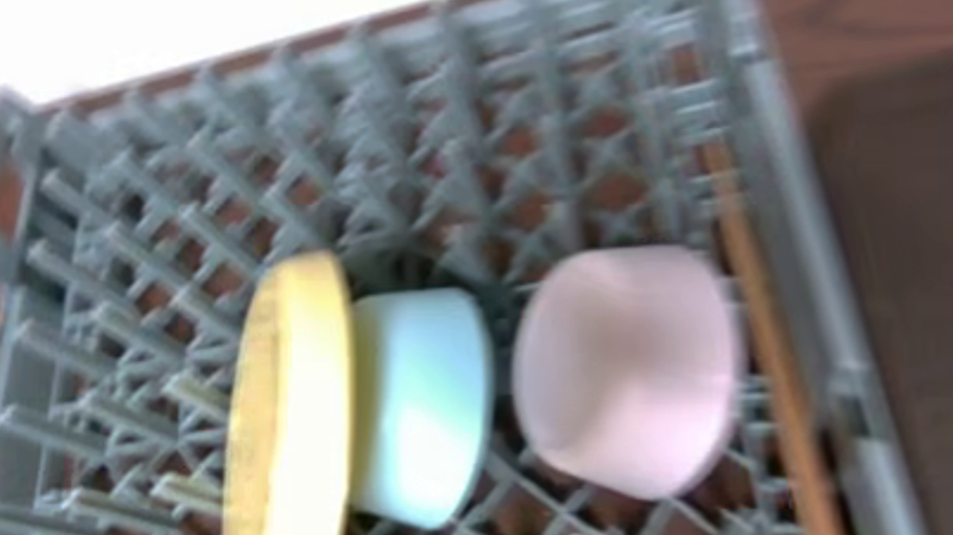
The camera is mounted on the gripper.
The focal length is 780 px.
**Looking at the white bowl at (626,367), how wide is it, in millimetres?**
102 mm

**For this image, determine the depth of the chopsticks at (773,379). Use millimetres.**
389 mm

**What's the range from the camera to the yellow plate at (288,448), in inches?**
11.2 in

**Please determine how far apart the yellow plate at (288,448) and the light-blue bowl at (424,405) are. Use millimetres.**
64 mm

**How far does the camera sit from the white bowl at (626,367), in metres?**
0.312 m

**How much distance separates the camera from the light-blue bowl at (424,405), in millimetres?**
328 mm

